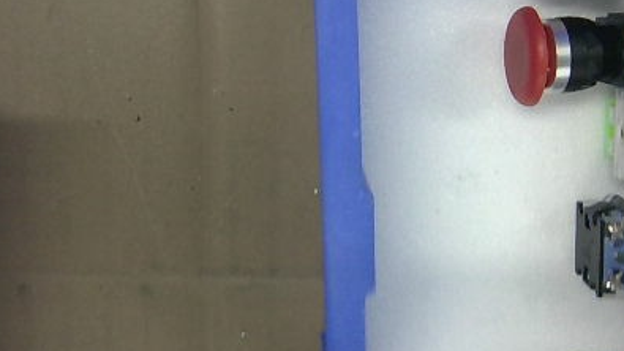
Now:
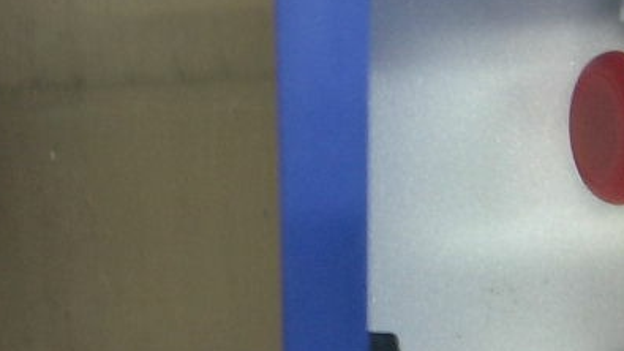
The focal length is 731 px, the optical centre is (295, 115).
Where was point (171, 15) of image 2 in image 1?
hidden
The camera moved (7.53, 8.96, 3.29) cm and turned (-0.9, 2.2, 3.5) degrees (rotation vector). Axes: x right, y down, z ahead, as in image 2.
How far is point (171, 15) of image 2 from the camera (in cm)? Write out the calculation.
In image 1: hidden, so can't triangulate
Depth ≈ 31.0 cm
